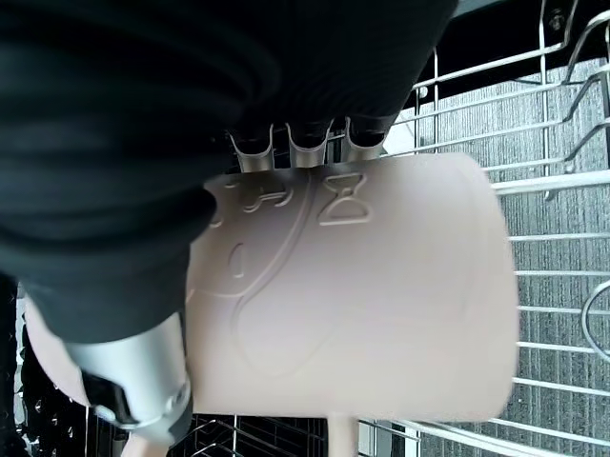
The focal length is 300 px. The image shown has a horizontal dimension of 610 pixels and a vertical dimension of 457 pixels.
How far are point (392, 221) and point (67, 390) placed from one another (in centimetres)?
12.3

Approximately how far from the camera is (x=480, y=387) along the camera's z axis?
0.081m

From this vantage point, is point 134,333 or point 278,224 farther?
point 278,224

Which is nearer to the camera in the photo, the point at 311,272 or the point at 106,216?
the point at 106,216

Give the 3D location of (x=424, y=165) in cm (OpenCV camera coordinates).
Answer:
(4.4, -2.6, 9.8)

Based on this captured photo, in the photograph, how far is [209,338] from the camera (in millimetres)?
92

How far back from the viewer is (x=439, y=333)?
80 mm

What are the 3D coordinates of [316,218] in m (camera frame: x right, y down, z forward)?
(0.008, -0.008, 0.095)

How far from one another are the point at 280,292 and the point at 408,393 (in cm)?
4.6

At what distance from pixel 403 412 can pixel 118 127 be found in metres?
0.099

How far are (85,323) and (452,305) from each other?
0.087 metres

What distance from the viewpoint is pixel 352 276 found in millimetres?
87

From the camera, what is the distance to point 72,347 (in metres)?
0.066

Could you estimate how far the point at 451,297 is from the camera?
80mm

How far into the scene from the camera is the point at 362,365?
84 mm

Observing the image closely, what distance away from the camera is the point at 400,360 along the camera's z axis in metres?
0.082

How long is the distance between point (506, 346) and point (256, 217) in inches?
3.06

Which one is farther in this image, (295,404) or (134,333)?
(295,404)

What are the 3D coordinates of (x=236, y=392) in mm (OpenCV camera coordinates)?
(-17, 47, 95)

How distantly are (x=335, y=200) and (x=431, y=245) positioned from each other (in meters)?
0.031

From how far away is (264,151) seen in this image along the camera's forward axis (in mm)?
135
